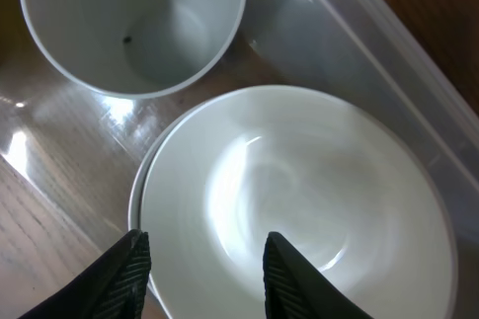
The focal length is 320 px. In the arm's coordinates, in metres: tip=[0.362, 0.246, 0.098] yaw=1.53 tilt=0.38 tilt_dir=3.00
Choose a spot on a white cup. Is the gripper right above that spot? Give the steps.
White cup: pixel (133, 23)
Spot straight below the gripper: (197, 198)
Gap right in the image ≈ -0.038 m
Gap up in the image ≈ 0.100 m
Image right, in the arm's axes = (cos(yaw), sin(yaw)) = (cos(1.53), sin(1.53)) = (0.041, 0.999)
Image up, in the arm's axes = (-sin(yaw), cos(yaw)) = (-0.999, 0.041)
Move = gap right × image right + gap up × image up = -0.038 × (0.041, 0.999) + 0.100 × (-0.999, 0.041) = (-0.101, -0.034) m
Target = tip + move = (0.362, 0.246) + (-0.101, -0.034) = (0.261, 0.212) m
Distance to move = √((-0.101)² + (-0.034)²) = 0.107 m
Lined up (within 0.02 m)? 0.107 ≥ 0.02, so no
